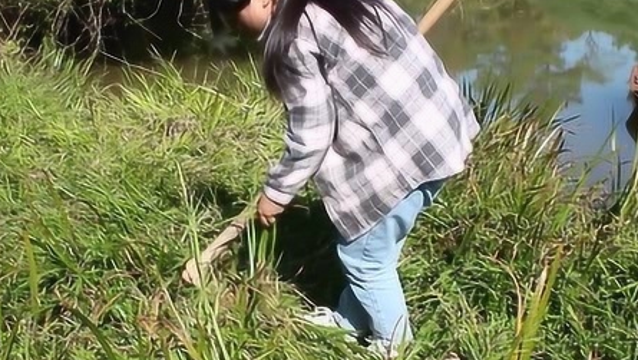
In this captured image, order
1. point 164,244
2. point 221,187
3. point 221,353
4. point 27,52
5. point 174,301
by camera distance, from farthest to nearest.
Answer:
point 27,52 > point 221,187 > point 164,244 > point 174,301 > point 221,353

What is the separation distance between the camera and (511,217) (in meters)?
3.73

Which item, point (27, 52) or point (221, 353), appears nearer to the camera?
point (221, 353)

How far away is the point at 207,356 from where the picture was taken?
7.83 feet

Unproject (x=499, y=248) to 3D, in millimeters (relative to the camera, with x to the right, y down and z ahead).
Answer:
(627, 239, 3512)

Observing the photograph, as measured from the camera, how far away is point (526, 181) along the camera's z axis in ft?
13.3

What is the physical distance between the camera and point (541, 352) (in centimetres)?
298

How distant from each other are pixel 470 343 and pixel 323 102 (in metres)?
0.86

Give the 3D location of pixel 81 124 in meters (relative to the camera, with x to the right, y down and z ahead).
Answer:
(-1.27, -0.30, 5.36)

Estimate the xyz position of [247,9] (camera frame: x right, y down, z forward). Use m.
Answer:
(-0.18, -0.43, 2.53)

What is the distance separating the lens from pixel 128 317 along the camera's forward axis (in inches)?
119

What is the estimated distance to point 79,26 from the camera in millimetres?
9220

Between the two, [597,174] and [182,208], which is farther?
[597,174]

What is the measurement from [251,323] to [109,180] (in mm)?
1446

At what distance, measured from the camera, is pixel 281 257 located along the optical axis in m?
3.48

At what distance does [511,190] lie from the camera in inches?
156

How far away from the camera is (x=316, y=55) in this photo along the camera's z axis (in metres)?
2.53

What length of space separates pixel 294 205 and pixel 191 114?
6.73ft

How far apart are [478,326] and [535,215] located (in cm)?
85

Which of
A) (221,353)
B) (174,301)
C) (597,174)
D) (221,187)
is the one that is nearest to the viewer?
(221,353)

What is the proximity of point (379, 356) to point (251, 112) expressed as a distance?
2.98m

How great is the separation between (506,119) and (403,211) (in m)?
2.72

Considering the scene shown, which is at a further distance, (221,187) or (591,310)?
(221,187)
